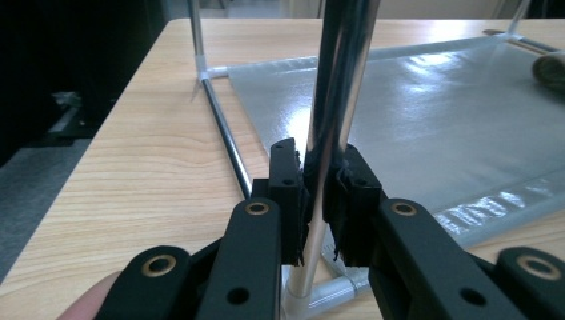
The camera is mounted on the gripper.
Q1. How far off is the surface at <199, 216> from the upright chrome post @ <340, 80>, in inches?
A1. They're about 5.4in apart.

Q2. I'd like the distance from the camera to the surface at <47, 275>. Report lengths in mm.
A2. Estimated at 147mm.

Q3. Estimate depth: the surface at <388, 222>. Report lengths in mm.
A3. Approximately 70mm.

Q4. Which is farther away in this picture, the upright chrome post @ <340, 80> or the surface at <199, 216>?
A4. Probably the surface at <199, 216>.

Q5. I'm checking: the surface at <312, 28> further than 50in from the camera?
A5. No.

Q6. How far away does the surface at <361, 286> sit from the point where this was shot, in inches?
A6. Its depth is about 5.8in.

